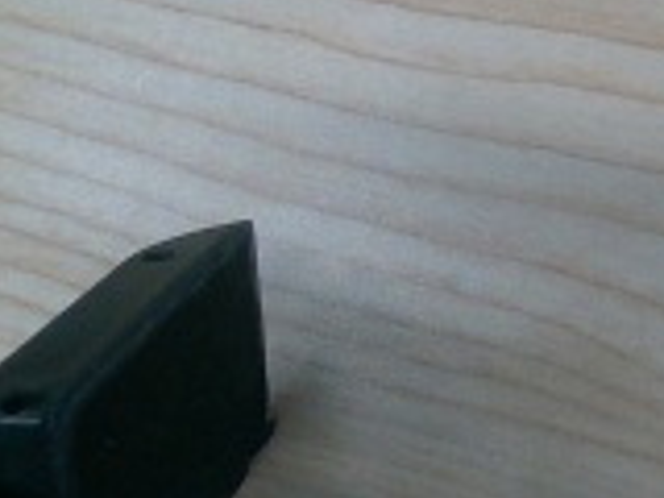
Tell me the distance from the camera to the spot at <645, 329>. Tell me briefly.
Roughly 10.0 cm from the viewpoint.
Would you say the table at <595, 6> sits under 20 cm away from the camera? Reply YES or NO.
YES
Guess how far the spot at <89, 2> is from the lens. Tell me briefly.
14.0 cm.
Less than 30 cm from the camera: is that where the spot at <417, 139> is? Reply YES or NO.
YES
How far off is the spot at <354, 300> from whoever took this picture? Tell me briefly.
11.0 cm, roughly.
